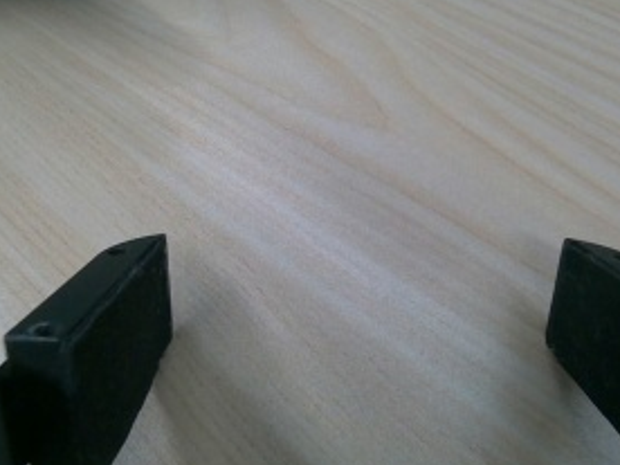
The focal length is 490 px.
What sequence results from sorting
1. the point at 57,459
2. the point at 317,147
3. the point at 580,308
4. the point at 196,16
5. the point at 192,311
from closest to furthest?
the point at 57,459 → the point at 580,308 → the point at 192,311 → the point at 317,147 → the point at 196,16

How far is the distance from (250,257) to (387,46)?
0.079 meters

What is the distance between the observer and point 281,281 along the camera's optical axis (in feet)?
0.366

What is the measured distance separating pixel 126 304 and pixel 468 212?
8.3 cm

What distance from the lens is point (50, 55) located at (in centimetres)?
14.5

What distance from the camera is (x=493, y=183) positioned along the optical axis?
123mm

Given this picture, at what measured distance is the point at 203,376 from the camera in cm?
10.2

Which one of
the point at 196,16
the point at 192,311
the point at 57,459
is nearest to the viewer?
the point at 57,459

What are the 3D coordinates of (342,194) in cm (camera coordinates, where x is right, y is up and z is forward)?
(0.8, 1.0, 12.2)

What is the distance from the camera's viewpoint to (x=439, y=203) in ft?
0.396

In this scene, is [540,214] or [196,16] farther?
[196,16]

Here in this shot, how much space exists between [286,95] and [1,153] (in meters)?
0.078

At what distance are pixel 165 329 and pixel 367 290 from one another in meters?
0.044

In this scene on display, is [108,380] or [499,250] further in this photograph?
[499,250]

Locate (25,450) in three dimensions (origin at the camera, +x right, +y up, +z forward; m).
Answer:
(-0.035, -0.027, 0.060)

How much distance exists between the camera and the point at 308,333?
106mm

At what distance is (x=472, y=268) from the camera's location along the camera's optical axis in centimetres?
11.3

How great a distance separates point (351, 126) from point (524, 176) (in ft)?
0.153

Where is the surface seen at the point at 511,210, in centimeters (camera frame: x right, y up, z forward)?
(5.0, 0.6, 12.0)

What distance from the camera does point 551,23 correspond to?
0.493ft

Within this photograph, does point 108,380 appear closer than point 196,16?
Yes

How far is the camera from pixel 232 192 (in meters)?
0.123

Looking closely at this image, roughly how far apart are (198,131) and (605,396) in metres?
0.108
